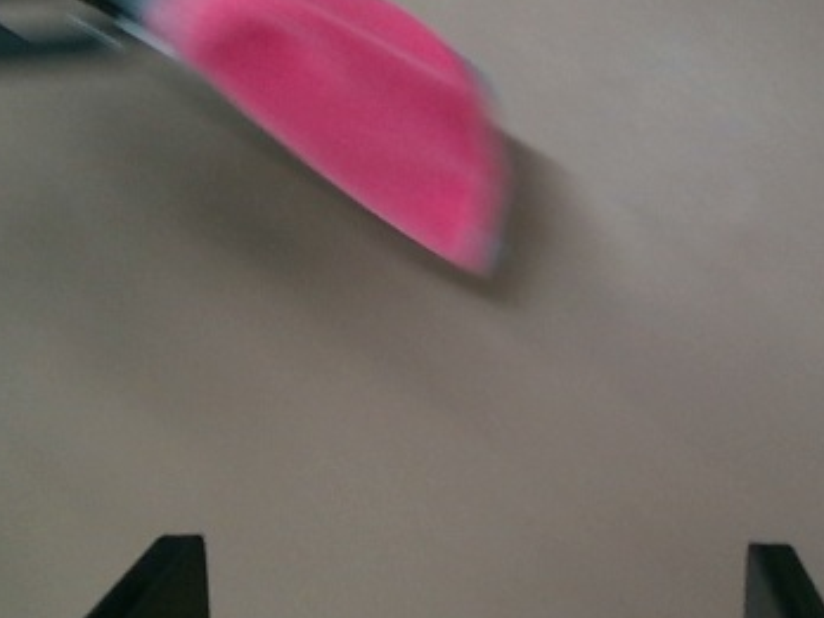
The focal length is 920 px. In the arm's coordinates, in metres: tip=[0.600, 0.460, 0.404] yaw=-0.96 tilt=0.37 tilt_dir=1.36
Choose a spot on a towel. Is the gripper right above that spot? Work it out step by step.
Towel: at (351, 129)
Spot straight below the gripper: (698, 422)
Offset right in the image ≈ -0.133 m
Offset up in the image ≈ 0.143 m
Image right, in the arm's axes = (cos(yaw), sin(yaw)) = (cos(-0.96), sin(-0.96)) = (0.574, -0.819)
Image up, in the arm's axes = (-sin(yaw), cos(yaw)) = (0.819, 0.574)
Move = offset right * image right + offset up * image up = -0.133 * (0.574, -0.819) + 0.143 * (0.819, 0.574) = (0.041, 0.191) m
New position = tip + move = (0.600, 0.460) + (0.041, 0.191) = (0.641, 0.651) m
Length of the move = sqrt(0.041^2 + 0.191^2) = 0.195 m
Lined up (within 0.02 m)? 0.195 >= 0.02, so no
